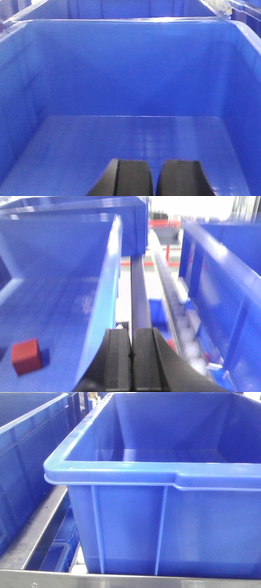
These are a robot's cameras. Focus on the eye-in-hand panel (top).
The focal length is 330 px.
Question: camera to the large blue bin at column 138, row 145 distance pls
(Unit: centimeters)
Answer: 48.8 centimeters

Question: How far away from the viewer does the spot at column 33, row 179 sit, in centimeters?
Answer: 41.9 centimeters

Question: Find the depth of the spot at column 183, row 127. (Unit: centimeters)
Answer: 52.7 centimeters

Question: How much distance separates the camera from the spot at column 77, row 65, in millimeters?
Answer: 530 millimeters

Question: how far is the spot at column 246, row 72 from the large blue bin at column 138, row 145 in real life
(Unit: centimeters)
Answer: 18.3 centimeters

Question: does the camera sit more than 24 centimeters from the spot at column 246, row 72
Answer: yes

